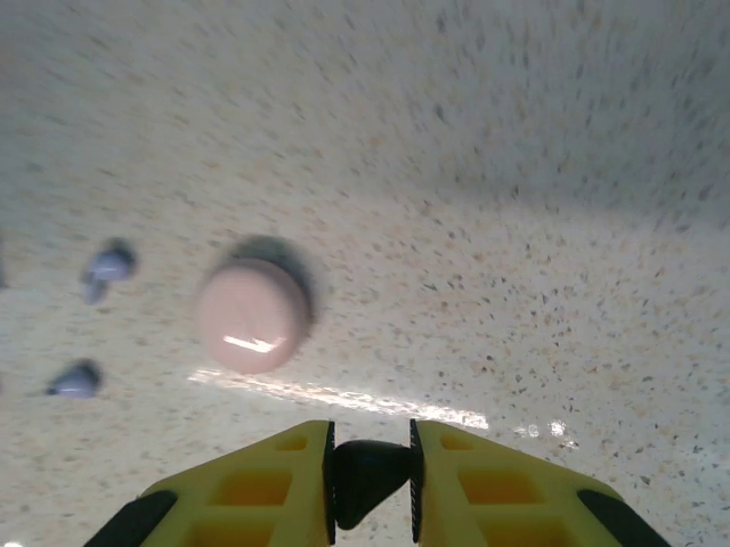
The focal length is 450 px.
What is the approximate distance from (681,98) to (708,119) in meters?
0.012

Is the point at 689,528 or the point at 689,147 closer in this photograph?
the point at 689,147

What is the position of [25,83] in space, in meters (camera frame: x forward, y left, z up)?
(0.203, 0.157, 0.089)

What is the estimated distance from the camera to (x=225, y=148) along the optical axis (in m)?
0.190

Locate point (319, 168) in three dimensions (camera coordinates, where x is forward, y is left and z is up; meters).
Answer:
(0.183, 0.019, 0.045)

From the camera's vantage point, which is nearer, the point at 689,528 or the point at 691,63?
the point at 691,63

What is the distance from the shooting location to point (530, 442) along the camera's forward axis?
0.612 ft

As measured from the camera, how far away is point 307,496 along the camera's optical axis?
62 mm

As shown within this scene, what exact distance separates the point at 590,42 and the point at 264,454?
16.9 cm

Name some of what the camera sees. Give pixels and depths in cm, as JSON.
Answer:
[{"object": "little black earbud", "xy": [365, 472], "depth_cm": 8.6}, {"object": "pink case", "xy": [252, 316], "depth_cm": 18.0}]

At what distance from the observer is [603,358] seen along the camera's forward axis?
6.87 inches

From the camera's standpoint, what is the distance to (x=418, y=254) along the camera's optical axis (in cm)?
18.2

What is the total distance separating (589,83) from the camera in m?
0.158

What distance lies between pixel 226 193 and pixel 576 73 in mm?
145

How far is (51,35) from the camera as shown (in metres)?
0.196

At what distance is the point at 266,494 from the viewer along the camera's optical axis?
0.236ft

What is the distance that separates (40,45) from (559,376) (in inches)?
10.51

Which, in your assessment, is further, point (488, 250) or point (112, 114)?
point (112, 114)
